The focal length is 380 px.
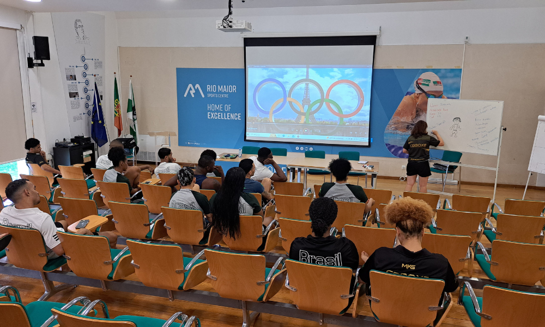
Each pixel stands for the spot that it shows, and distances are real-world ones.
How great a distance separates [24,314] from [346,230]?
8.08 ft

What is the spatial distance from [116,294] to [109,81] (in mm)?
8022

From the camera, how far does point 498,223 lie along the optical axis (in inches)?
153

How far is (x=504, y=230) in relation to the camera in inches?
153

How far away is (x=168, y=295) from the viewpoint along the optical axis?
321cm

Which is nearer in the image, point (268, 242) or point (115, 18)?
point (268, 242)

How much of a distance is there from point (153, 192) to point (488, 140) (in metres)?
6.07

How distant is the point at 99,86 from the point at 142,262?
8294 mm

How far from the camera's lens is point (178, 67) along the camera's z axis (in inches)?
401

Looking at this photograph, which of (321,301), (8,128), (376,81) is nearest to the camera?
(321,301)

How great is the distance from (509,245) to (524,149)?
6740 mm

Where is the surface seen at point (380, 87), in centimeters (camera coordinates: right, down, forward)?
(260, -183, 903)

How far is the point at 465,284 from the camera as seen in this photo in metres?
2.75

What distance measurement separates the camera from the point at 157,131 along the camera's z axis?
10648 mm

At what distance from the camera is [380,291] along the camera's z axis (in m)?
2.50

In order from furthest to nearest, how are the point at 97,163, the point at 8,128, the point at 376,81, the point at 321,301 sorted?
1. the point at 376,81
2. the point at 8,128
3. the point at 97,163
4. the point at 321,301

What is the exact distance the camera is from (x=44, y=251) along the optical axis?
3160 mm

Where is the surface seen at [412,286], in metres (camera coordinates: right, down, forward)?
(0.88, 0.77, 2.36)

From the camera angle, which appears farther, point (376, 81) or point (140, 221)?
point (376, 81)

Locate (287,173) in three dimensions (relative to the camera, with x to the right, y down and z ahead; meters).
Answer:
(0.35, 0.22, 8.77)

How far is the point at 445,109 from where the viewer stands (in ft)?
24.4

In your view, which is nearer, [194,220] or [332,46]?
[194,220]

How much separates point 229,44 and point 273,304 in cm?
808
